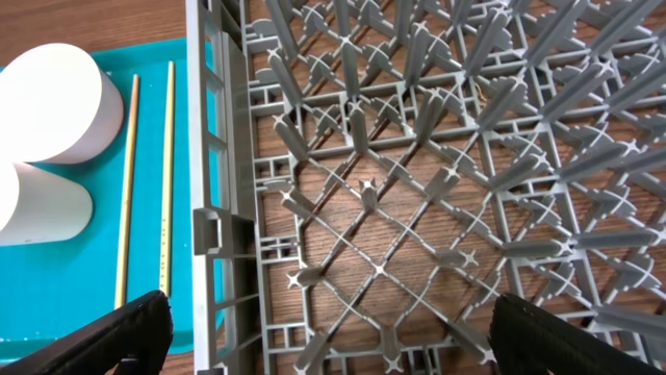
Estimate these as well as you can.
For pointing at the grey dish rack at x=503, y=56, the required shift in the wrist image is up.
The Euclidean distance from the gripper fingertips to the chopstick at x=128, y=175 is 0.318 m.
The approach depth from the fingertips to the grey dish rack is about 0.249 m.
The left/right gap between the gripper fingers and the grey dish rack measures 0.152 m right.
